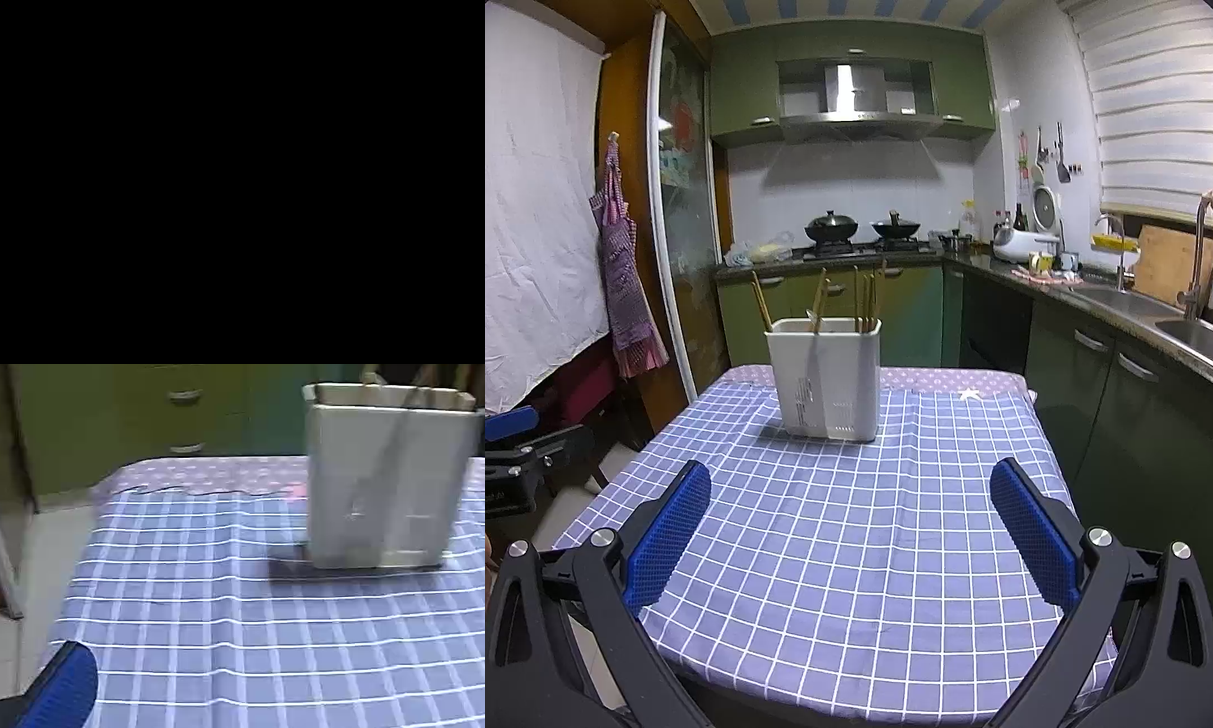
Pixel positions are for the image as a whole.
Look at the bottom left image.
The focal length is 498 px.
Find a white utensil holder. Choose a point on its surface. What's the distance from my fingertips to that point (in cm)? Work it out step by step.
Where the fingertips would meet: at (300, 639), depth ≈ 13.1 cm
White utensil holder: at (392, 479), depth ≈ 41.2 cm
Forward = object depth - fingertip depth = 41.2 - 13.1 = 28.1 cm
Right of the fingertips ≈ 7.7 cm
Down from the fingertips ≈ -5.9 cm
Straight-line distance = √(forward² + right² + down²) = √(28.1² + 7.7² + (-5.9)²) = 29.7 cm
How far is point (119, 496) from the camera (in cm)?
56.1
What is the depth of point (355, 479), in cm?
40.9
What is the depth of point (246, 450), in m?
2.04
